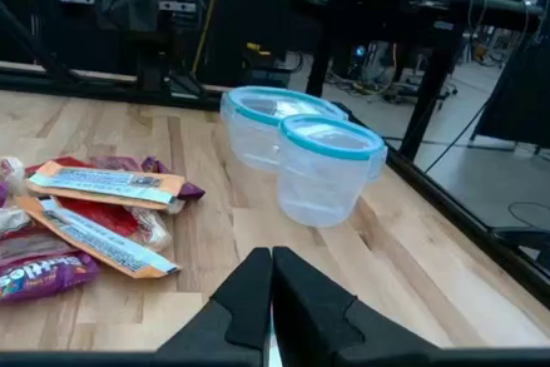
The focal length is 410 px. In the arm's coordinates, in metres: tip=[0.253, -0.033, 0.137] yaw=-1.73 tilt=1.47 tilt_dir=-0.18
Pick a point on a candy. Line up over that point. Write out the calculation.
Candy: at (50, 221)
Spot straight below the gripper: below the picture
Offset right in the picture: about -0.143 m
Offset up in the picture: about 0.212 m
Picture right, in the arm's axes = (cos(yaw), sin(yaw)) = (cos(-1.73), sin(-1.73)) = (-0.159, -0.987)
Picture up, in the arm's axes = (-sin(yaw), cos(yaw)) = (0.987, -0.159)
Move = offset right * picture right + offset up * picture up = -0.143 * (-0.159, -0.987) + 0.212 * (0.987, -0.159) = (0.232, 0.107) m
New position = tip + move = (0.253, -0.033) + (0.232, 0.107) = (0.485, 0.074) m
Distance to move = sqrt(0.232^2 + 0.107^2) = 0.255 m
Lined up to begin with (within 0.02 m)? 0.255 >= 0.02, so no
